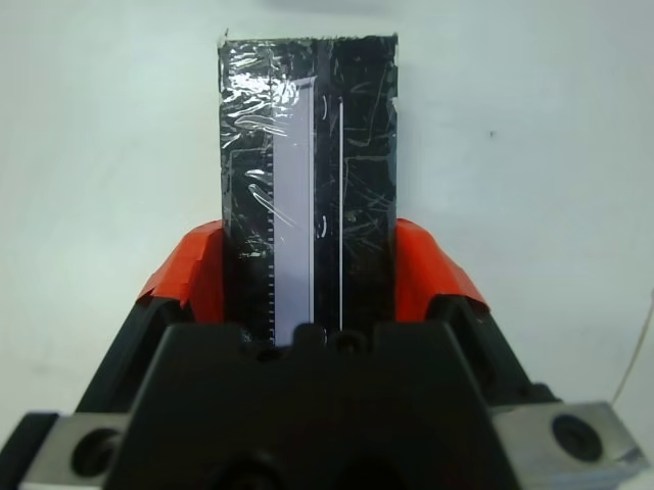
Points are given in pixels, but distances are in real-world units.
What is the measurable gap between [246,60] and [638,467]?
5.29 inches

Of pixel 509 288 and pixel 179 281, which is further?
pixel 509 288

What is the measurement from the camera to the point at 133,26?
0.385 feet

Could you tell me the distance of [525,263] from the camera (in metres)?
0.13

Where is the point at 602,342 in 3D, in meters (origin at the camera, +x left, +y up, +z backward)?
(-0.128, -0.037, -0.131)

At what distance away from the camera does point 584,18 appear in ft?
0.40

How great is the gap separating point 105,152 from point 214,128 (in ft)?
0.15

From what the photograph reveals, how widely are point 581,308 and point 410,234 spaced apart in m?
0.09

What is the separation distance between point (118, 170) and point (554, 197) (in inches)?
7.03

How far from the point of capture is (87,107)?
120 millimetres

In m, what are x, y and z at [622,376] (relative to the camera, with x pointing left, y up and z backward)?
(-0.140, -0.053, -0.132)

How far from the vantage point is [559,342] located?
131 millimetres

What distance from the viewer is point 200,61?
119 mm

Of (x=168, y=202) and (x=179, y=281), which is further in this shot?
(x=168, y=202)

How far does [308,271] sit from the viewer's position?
10.7 cm

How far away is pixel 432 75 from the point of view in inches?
4.86

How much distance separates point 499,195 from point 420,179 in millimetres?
34

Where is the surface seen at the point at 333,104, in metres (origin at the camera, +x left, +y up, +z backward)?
(-0.009, 0.051, -0.103)

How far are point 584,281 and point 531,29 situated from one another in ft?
0.35

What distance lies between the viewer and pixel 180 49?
118 mm
